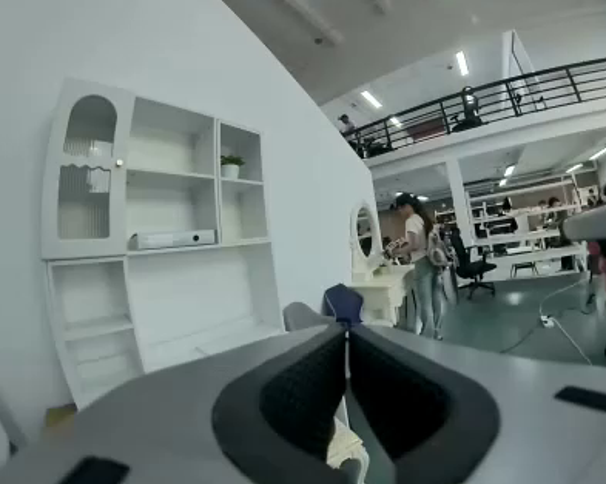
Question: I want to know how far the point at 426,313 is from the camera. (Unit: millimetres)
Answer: 2135 millimetres

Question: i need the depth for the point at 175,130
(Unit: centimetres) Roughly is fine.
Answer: 115 centimetres

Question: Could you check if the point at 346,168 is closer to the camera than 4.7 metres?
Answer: Yes

